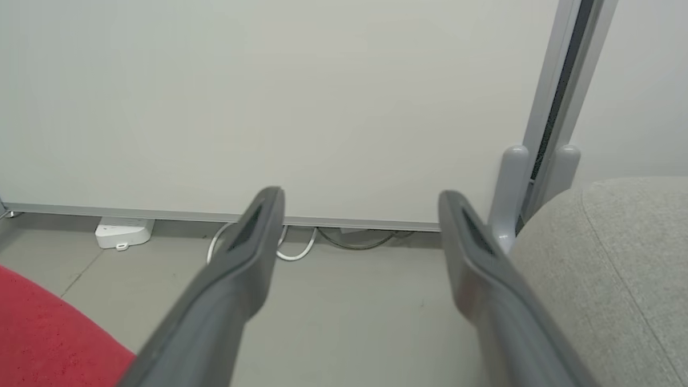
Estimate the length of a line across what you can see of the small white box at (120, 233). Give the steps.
Actual span ≈ 10.2 cm
Endpoints: (94, 232), (150, 235)
Span in the image = sqrt((150 - 94)^2 + (235 - 232)^2) = 56 px
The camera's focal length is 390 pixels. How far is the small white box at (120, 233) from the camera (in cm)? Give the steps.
Distance = focal length * actual span / span in the image = 390 * 10.2 / 56 = 71.0 cm
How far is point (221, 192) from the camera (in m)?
0.684
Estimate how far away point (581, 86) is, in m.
0.562
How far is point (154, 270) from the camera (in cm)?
69.9
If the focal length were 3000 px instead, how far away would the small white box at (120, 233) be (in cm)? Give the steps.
Distance = focal length * actual span / span in the image = 3000 * 10.2 / 56 = 546.4 cm
